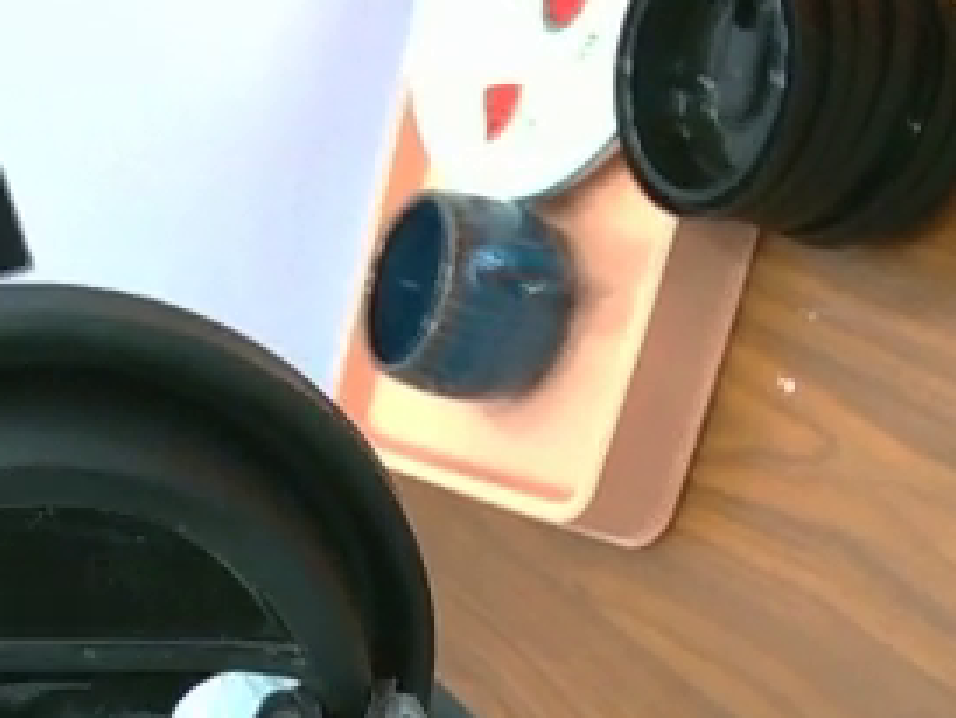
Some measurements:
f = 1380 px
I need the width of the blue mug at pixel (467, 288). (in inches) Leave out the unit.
3.6
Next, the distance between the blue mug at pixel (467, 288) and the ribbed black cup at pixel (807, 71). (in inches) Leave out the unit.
7.0
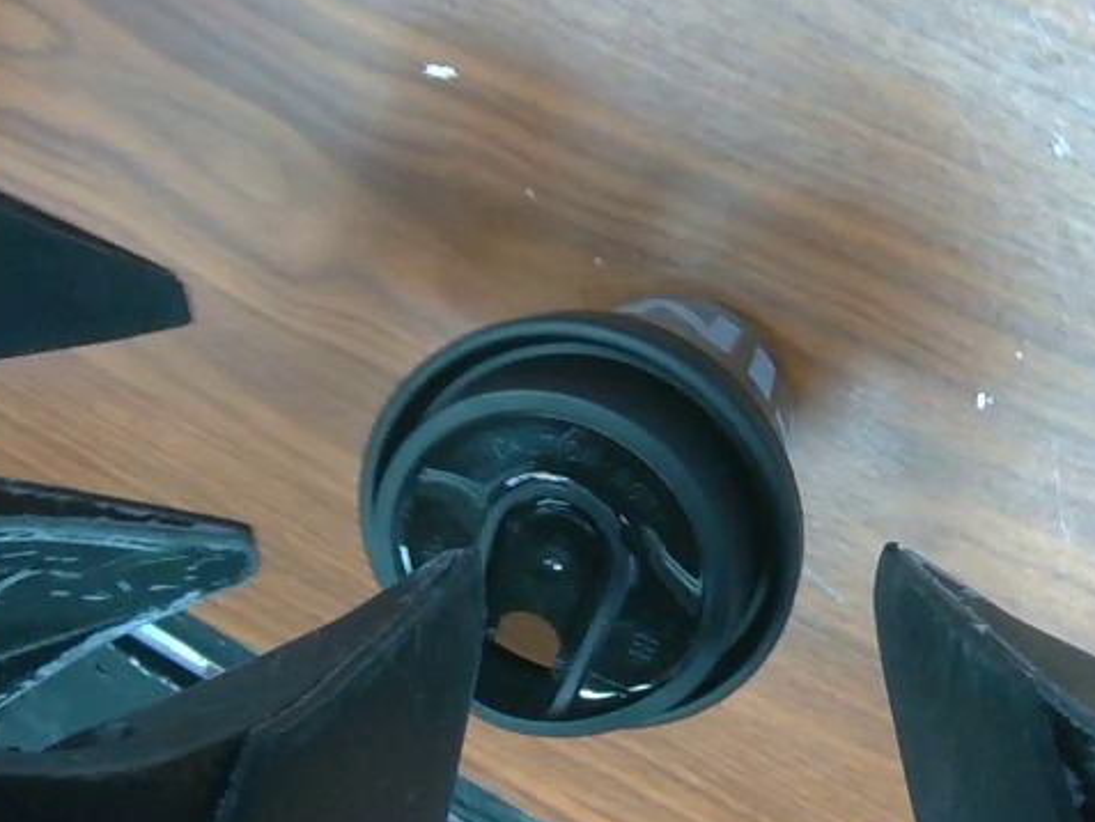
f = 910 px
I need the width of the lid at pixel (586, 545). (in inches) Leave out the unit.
3.4
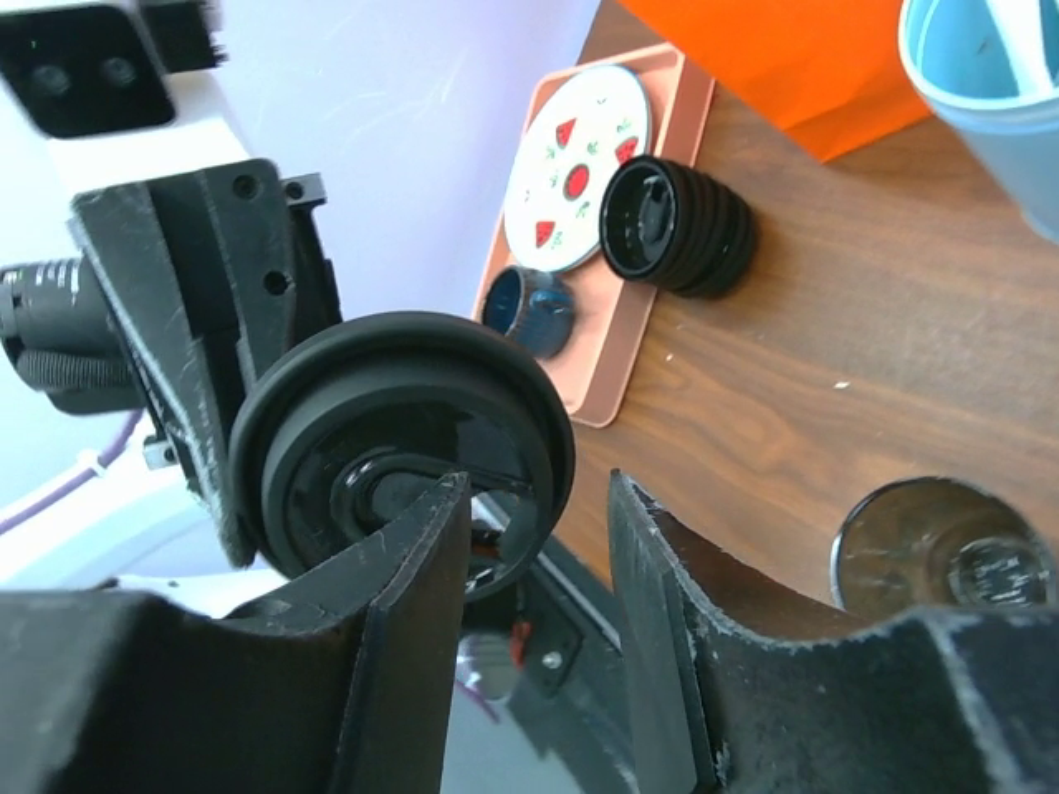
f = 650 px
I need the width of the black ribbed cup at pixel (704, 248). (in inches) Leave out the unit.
4.7
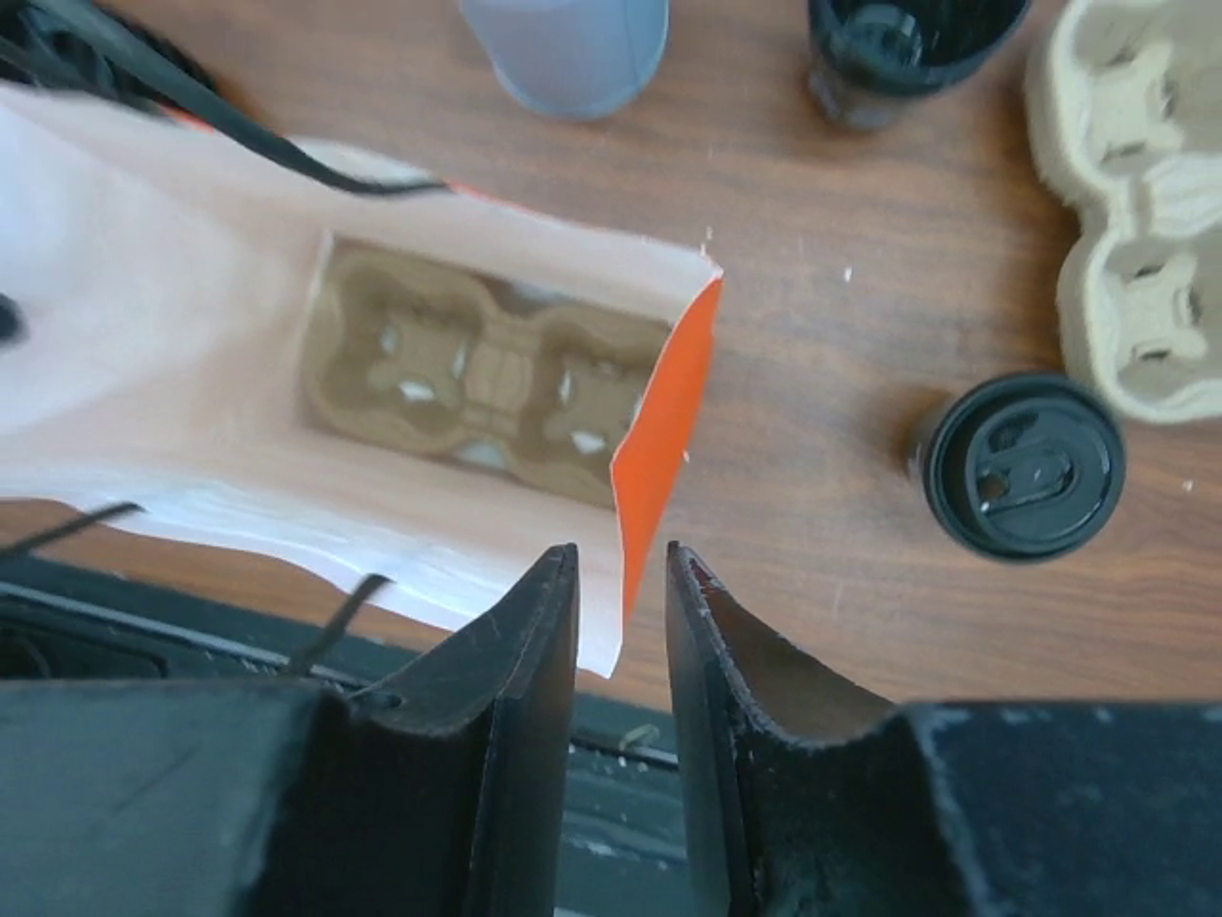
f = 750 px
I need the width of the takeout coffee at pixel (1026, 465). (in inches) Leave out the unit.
3.4
